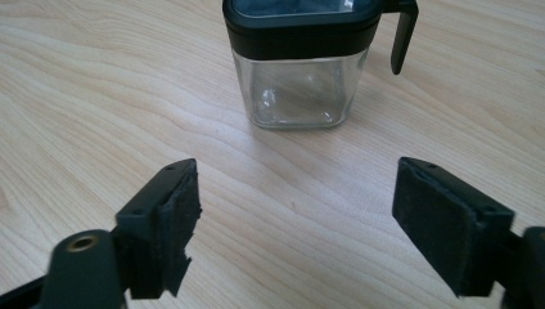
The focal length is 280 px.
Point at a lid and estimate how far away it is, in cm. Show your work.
Location: (279, 28)
Endpoints: (228, 30), (374, 30)
Span in pixels = 374 − 228 = 146 px
True span ≈ 6.7 cm
Depth = focal length × true span / span in pixels = 280 × 6.7 / 146 = 12.8 cm
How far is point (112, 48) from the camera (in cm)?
24.7
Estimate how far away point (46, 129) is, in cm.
20.9
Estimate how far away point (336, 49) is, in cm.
13.2
